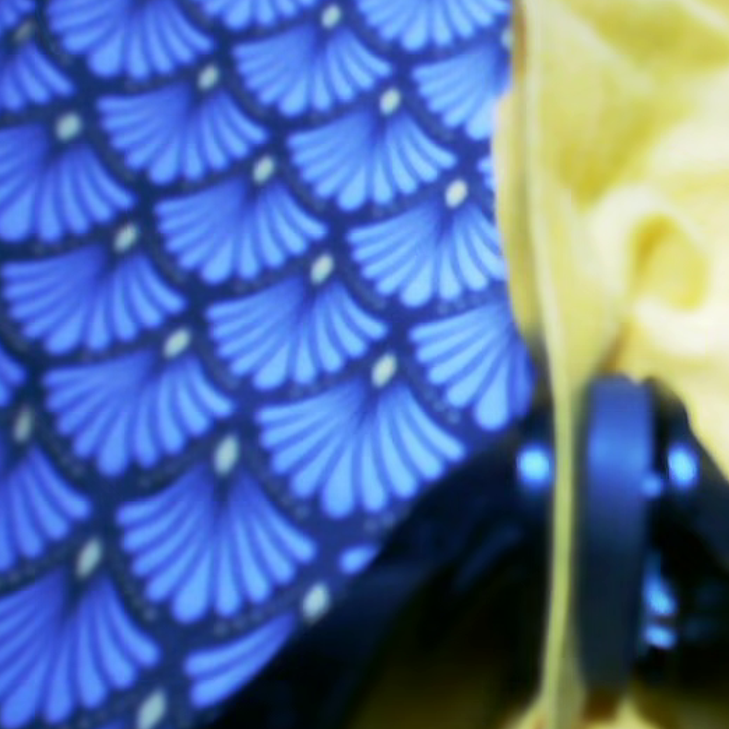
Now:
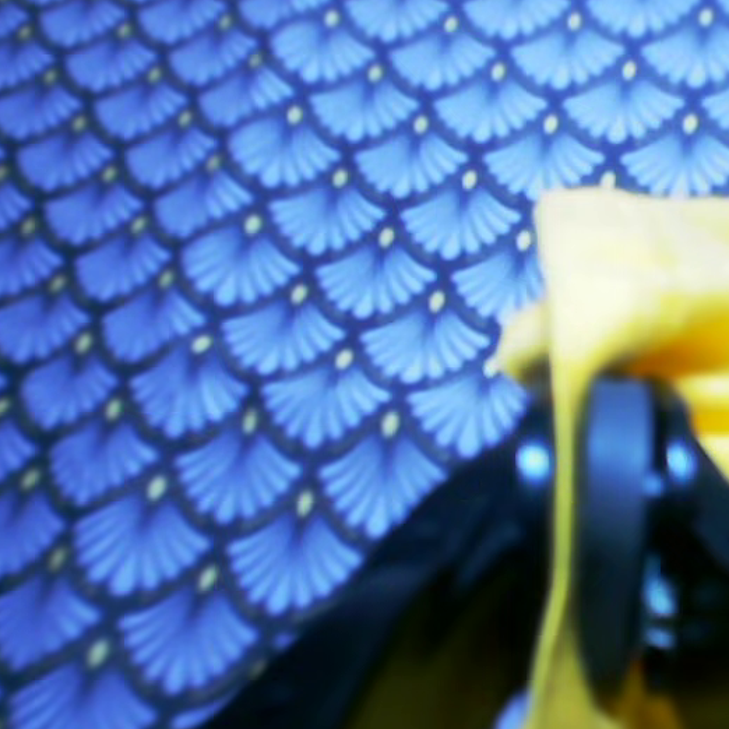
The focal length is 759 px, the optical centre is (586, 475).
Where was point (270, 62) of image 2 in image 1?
out of view
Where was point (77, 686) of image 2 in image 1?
out of view
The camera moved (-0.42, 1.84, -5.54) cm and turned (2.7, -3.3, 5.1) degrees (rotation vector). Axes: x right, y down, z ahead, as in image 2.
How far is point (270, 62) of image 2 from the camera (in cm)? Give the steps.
Same point in image 1: out of view, so can't triangulate
Estimated depth ≈ 23.2 cm
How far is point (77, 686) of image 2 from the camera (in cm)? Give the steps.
Same point in image 1: out of view, so can't triangulate
Estimated depth ≈ 16.9 cm
